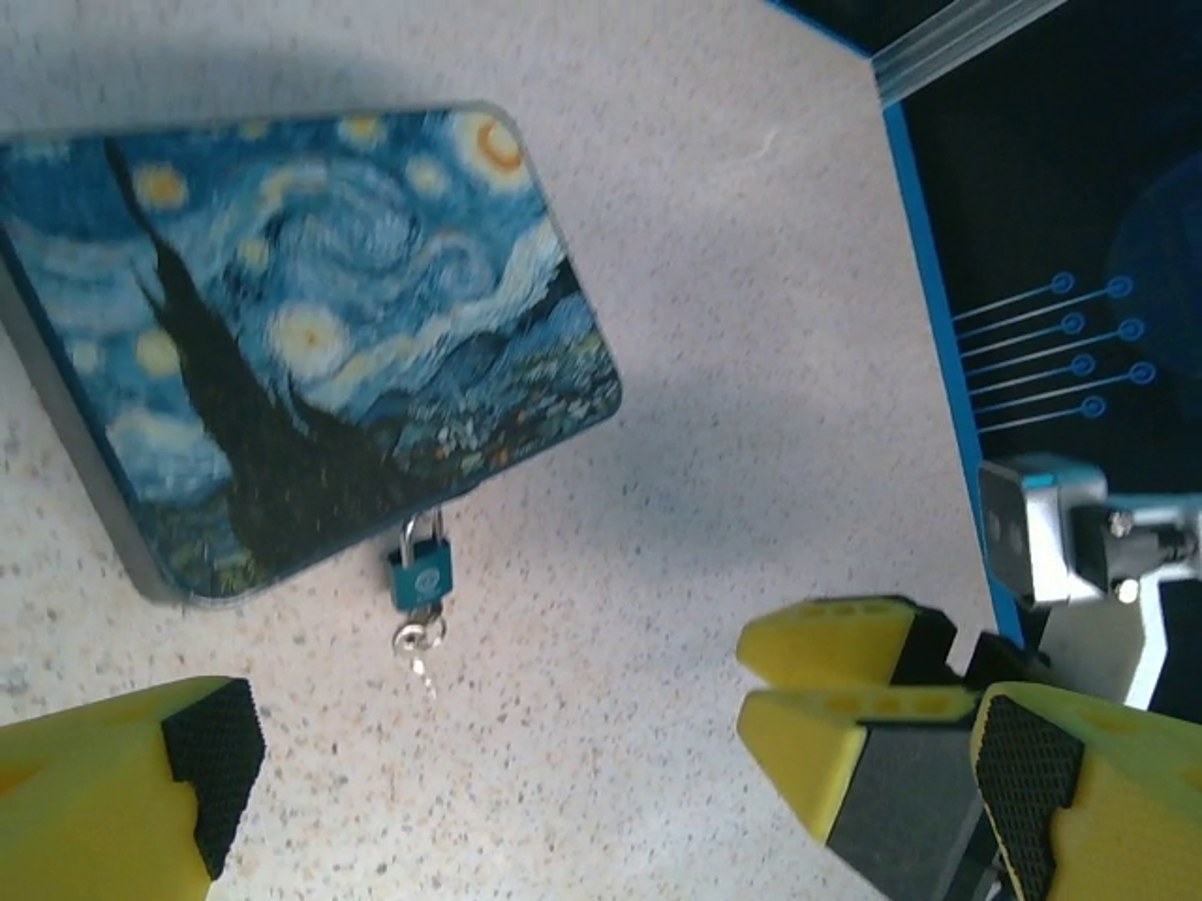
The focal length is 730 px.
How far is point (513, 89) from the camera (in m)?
0.39
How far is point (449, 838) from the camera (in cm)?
28.8
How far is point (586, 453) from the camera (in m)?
0.37
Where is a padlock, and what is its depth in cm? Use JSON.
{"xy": [423, 580], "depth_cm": 27.9}
